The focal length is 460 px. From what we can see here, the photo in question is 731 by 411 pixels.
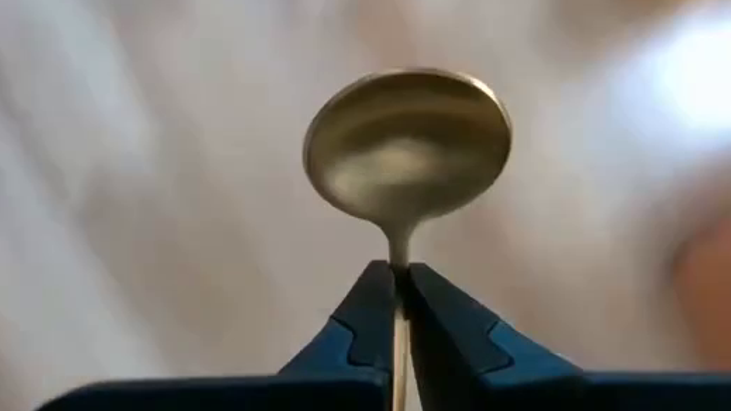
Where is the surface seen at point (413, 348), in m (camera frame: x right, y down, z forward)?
(0.009, 0.028, 0.090)

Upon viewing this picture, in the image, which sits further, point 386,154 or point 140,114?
point 140,114

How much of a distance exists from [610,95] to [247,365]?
7.99 inches

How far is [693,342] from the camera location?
0.229m

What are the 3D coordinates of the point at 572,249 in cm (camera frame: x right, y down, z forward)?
(9.6, 2.1, 21.2)

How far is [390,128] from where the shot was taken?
0.091 metres

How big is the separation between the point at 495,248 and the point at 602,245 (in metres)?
0.056

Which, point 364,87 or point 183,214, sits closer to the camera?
point 364,87

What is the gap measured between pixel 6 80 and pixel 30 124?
0.017 m

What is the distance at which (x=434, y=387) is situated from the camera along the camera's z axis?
77mm

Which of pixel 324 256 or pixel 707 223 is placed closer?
pixel 324 256

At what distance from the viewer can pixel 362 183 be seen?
0.094 metres

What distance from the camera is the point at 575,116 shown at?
21.1cm

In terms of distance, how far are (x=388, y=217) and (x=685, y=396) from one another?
2.60 inches

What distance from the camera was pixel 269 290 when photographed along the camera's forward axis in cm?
18.1

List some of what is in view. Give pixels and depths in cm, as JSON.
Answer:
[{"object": "gold spoon", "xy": [409, 138], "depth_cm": 9.2}]

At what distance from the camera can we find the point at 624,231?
0.219m

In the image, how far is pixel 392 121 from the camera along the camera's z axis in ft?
0.297
